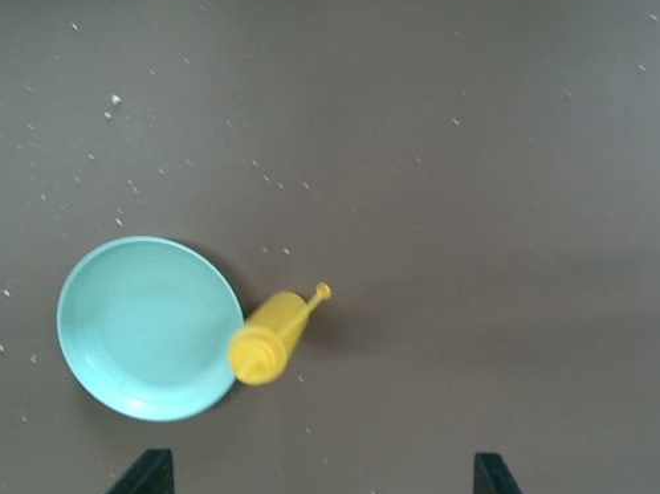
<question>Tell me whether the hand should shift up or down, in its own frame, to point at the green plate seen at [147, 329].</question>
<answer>down</answer>
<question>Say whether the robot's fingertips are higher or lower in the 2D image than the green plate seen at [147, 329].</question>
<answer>lower</answer>
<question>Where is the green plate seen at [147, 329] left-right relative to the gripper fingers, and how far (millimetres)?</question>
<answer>218mm to the left</answer>
